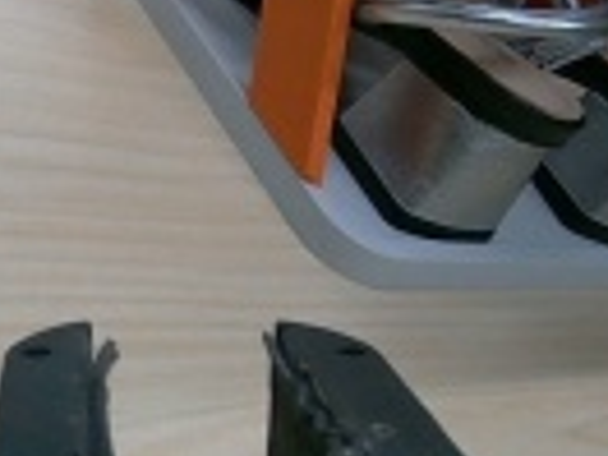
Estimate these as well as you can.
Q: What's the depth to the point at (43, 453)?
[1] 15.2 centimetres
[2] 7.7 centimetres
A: 2
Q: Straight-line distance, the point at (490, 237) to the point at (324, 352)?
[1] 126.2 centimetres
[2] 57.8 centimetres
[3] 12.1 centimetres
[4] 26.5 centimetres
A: 4
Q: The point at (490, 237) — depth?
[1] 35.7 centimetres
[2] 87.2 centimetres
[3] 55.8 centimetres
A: 1
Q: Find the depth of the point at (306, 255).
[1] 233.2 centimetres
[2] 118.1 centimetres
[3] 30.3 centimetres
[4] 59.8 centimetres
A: 3
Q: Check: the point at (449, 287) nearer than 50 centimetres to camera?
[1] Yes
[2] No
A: 1
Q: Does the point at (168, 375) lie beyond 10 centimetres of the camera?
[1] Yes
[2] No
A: 1
